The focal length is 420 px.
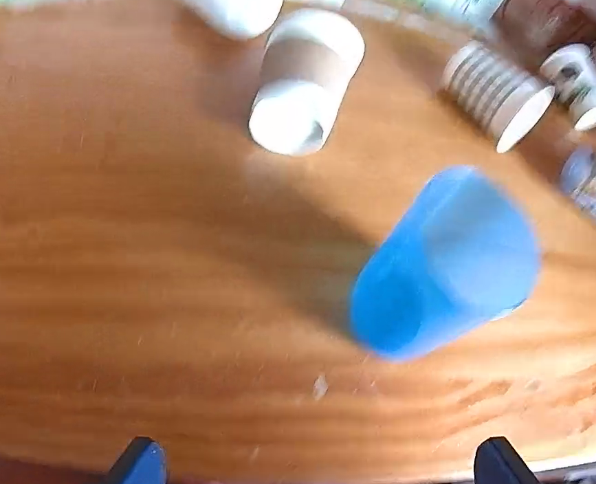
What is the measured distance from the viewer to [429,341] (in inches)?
7.55

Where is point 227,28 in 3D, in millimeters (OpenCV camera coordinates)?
(-62, -191, 337)

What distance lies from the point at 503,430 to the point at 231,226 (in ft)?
0.717

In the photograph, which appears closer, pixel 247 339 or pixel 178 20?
pixel 247 339

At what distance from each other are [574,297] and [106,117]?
0.395m

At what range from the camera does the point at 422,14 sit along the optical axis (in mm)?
457

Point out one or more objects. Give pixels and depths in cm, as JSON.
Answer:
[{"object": "blue plastic cup", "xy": [442, 266], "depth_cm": 15.4}, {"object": "wooden table", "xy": [73, 252], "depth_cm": 23.3}]

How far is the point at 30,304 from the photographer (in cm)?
21.2

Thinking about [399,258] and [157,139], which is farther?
[157,139]

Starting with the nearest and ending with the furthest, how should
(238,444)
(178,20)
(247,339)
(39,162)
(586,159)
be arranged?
(238,444) → (247,339) → (39,162) → (586,159) → (178,20)

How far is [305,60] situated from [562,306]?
0.267 metres

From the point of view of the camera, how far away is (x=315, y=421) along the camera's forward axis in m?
0.214

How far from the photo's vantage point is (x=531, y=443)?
0.230m

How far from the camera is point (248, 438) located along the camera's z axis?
0.203m

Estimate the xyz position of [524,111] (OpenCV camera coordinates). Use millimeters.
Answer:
(191, -122, 317)

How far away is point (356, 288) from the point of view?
238mm

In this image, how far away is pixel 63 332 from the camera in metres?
0.209

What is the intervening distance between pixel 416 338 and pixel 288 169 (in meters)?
0.150
